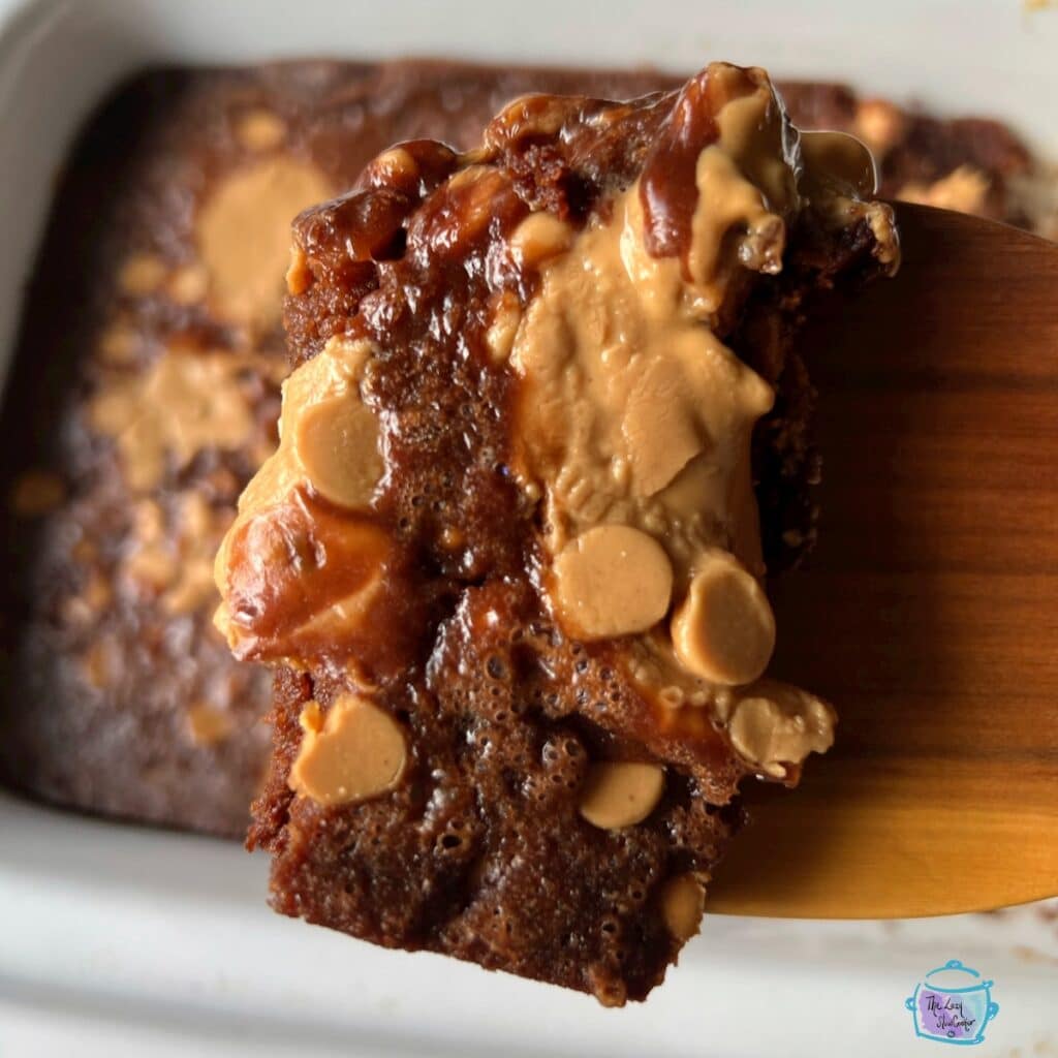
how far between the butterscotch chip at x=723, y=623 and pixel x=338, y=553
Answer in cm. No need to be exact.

They're about 3 centimeters apart.

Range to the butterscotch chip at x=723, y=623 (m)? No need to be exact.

Approximately 0.14 meters.

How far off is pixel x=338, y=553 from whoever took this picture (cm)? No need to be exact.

Looks like 14 centimeters.

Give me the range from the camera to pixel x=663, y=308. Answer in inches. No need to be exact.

Roughly 5 inches.

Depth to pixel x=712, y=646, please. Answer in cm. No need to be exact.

Pixel x=712, y=646 sits about 14 centimeters away.

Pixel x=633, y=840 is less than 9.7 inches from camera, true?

yes

